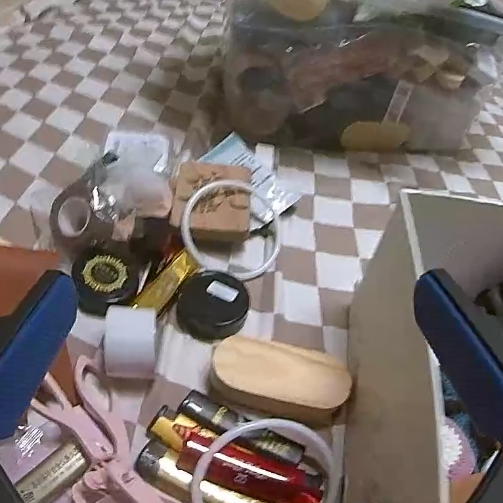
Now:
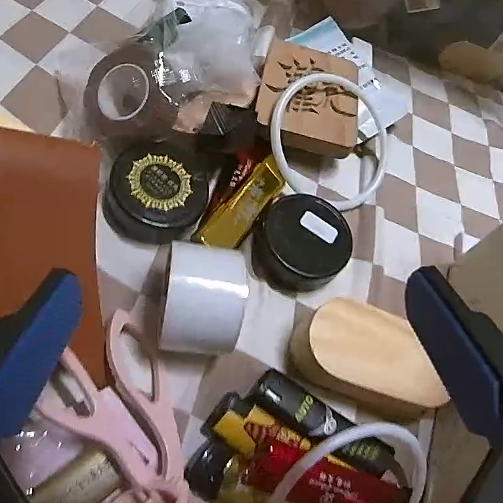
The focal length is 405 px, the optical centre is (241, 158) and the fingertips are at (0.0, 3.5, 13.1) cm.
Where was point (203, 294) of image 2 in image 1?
[126, 334]
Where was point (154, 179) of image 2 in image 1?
[100, 272]
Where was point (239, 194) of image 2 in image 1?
[161, 276]
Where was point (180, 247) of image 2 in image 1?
[113, 308]
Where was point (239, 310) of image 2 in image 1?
[150, 344]
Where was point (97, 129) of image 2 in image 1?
[60, 242]
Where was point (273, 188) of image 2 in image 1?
[190, 269]
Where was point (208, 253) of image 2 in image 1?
[131, 310]
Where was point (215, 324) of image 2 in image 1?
[134, 352]
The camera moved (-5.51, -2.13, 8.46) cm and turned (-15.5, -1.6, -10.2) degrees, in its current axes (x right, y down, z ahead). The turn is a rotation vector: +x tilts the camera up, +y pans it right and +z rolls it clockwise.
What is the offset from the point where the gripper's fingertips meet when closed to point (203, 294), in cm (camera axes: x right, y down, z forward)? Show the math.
In image 1: (126, 334)
Lens distortion: too large to triangulate
Depth ≈ 13.7 cm
Right of the camera ≈ -1.3 cm
Down from the camera ≈ 4.8 cm
Offset = (right, down, depth) − fingertips = (-1.3, 4.8, 13.7) − (0.0, 3.5, 13.1) = (-1.3, 1.3, 0.6) cm
Would closing now pinch that exact spot? maybe
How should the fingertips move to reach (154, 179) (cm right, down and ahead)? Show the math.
In image 1: (100, 272)
Lens distortion: too large to triangulate
Depth ≈ 18.8 cm
Right of the camera = (x − centre x) × depth / focal length = (154 − 241) × 18.8 / 405 = -4.0 cm
Down from the camera = (y − centre y) × depth / focal length = (179 − 158) × 18.8 / 405 = 1.0 cm
Offset = (right, down, depth) − fingertips = (-4.0, 1.0, 18.8) − (0.0, 3.5, 13.1) = (-4.0, -2.5, 5.7) cm
Would closing now pinch that exact spot? no
